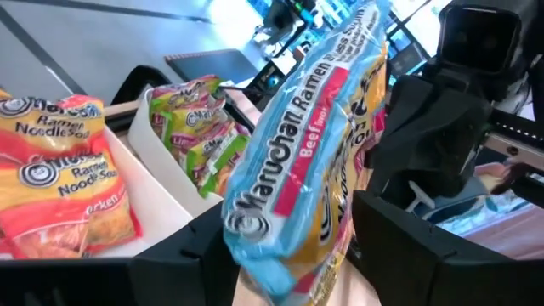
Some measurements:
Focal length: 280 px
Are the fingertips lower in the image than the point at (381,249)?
no

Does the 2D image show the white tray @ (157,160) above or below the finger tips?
above

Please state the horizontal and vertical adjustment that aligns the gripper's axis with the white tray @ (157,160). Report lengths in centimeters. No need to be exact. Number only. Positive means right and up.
(-17, -8)

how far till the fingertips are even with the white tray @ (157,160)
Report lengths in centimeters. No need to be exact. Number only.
25

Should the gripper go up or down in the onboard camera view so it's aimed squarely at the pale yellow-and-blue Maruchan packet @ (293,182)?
up

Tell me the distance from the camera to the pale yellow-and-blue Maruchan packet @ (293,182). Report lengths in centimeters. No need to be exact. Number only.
7

